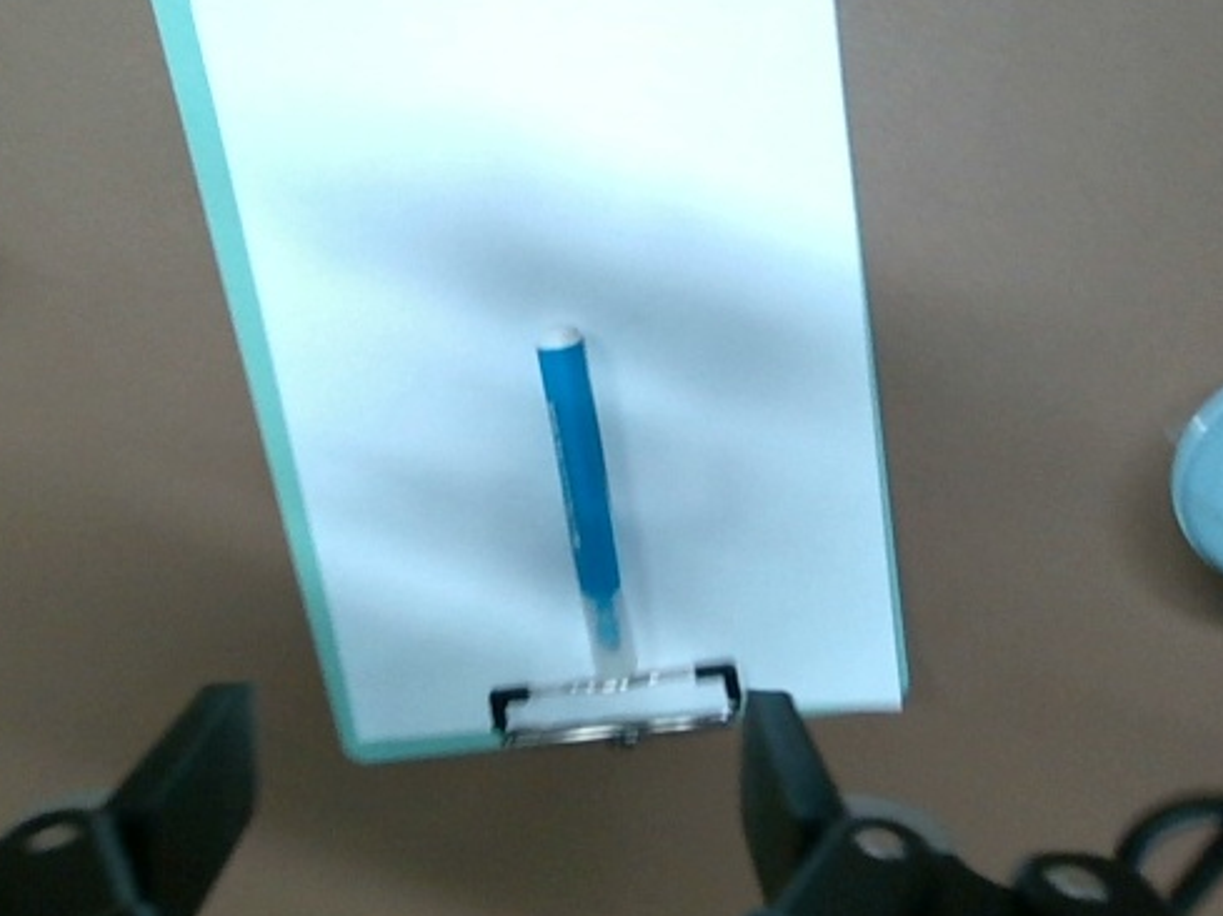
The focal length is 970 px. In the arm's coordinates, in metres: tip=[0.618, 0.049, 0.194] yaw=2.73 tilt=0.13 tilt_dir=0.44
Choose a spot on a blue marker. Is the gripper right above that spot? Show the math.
Blue marker: pixel (566, 379)
Going straight down, the gripper lands at: (575, 435)
Offset right in the picture ≈ -0.003 m
Offset up in the picture ≈ 0.021 m
Picture right, in the arm's axes = (cos(yaw), sin(yaw)) = (cos(2.73), sin(2.73)) = (-0.916, 0.400)
Picture up, in the arm's axes = (-sin(yaw), cos(yaw)) = (-0.400, -0.916)
Move = offset right * picture right + offset up * picture up = -0.003 * (-0.916, 0.400) + 0.021 * (-0.400, -0.916) = (-0.006, -0.020) m
Goal = tip + move = (0.618, 0.049) + (-0.006, -0.020) = (0.612, 0.029) m
Distance to move = sqrt((-0.006)^2 + (-0.020)^2) = 0.021 m
Lined up (within 0.02 m)? 0.021 >= 0.02, so no
